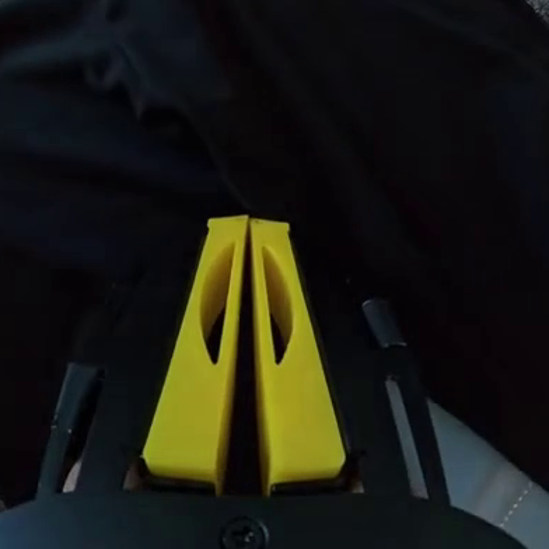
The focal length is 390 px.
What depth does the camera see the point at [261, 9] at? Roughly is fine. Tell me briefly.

23 centimetres, roughly.

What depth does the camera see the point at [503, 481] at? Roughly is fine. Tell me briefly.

23 centimetres, roughly.

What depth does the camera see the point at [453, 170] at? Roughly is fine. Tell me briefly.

22 centimetres, roughly.

